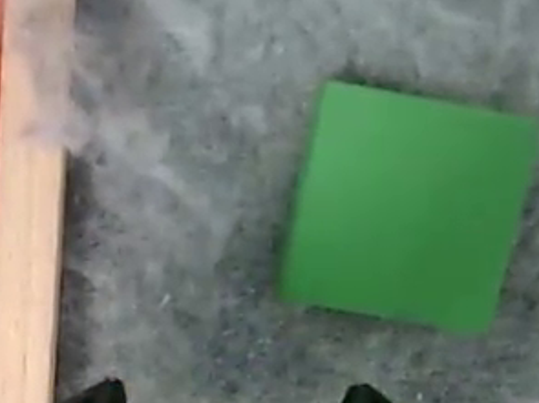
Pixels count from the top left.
If an object sitting exactly at the photo's centre swapped places with the green square, which way would the green square move, right or left?
Left
If the goal is to get the green square nearer the photo's vertical midline, should I tap its left or right side?
Right
